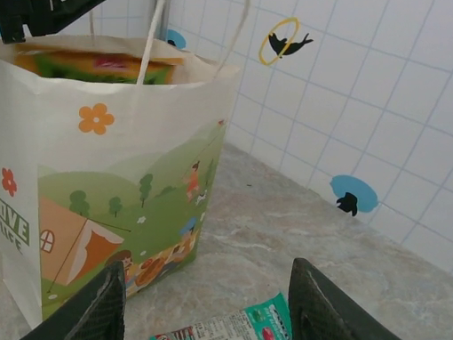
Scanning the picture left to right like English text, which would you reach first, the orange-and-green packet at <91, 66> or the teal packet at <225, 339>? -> the orange-and-green packet
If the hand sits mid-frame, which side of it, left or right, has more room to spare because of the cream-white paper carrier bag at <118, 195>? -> right
